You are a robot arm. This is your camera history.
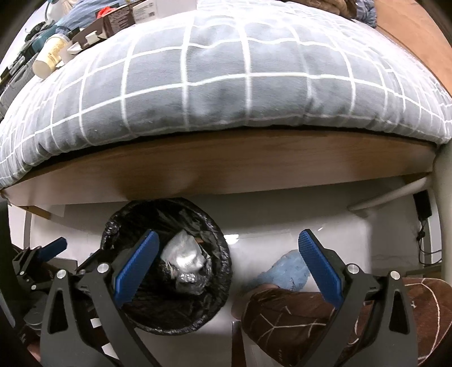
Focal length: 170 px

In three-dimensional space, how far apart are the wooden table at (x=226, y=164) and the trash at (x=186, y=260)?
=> Roughly 29.5cm
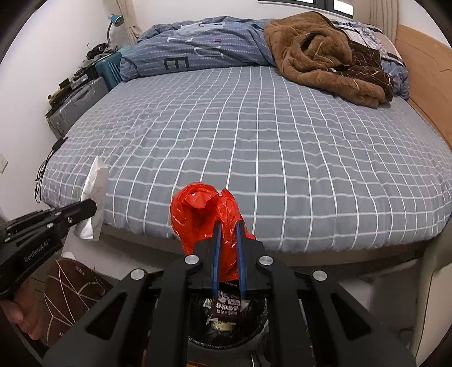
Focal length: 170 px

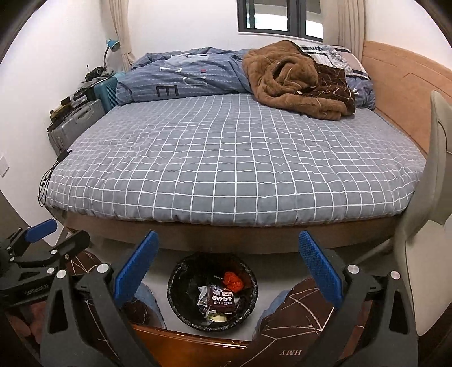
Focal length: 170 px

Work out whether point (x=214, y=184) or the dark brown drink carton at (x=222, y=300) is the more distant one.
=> The dark brown drink carton at (x=222, y=300)
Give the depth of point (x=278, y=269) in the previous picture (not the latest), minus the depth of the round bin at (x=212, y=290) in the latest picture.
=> -47.6cm
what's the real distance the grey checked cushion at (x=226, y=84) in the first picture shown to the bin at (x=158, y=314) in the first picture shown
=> Roughly 41.6cm
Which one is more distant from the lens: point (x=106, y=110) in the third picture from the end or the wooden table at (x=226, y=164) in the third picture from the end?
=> The wooden table at (x=226, y=164) in the third picture from the end
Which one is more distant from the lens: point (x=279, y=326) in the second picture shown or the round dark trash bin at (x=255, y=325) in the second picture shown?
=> The round dark trash bin at (x=255, y=325) in the second picture shown
